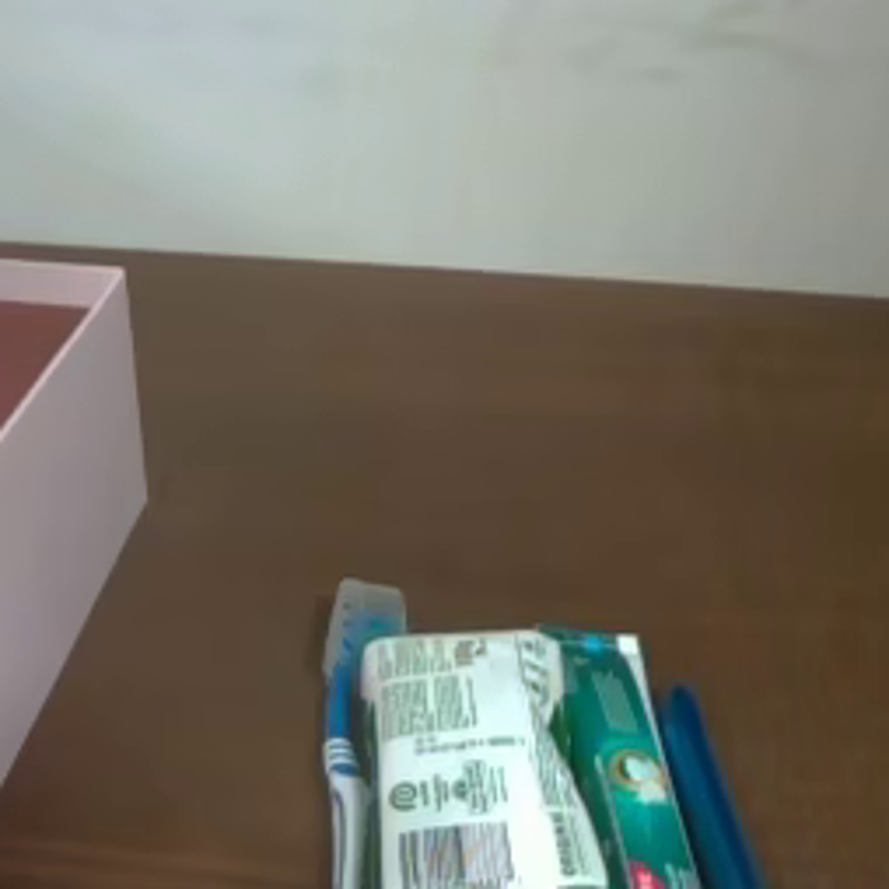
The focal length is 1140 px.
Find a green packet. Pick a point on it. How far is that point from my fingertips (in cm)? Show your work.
Where the fingertips would meet: pixel (471, 812), depth: about 9.5 cm
Green packet: pixel (488, 873), depth: about 25.3 cm
Ahead = object depth - fingertip depth = 25.3 - 9.5 = 15.8 cm
Right of the fingertips: about 0.3 cm
Down from the fingertips: about 7.2 cm
Straight-line distance = sqrt(ahead^2 + right^2 + down^2) = sqrt(15.8^2 + 0.3^2 + 7.2^2) = 17.4 cm
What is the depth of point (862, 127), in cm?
58.6
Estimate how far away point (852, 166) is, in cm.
59.6
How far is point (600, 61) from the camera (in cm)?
57.1
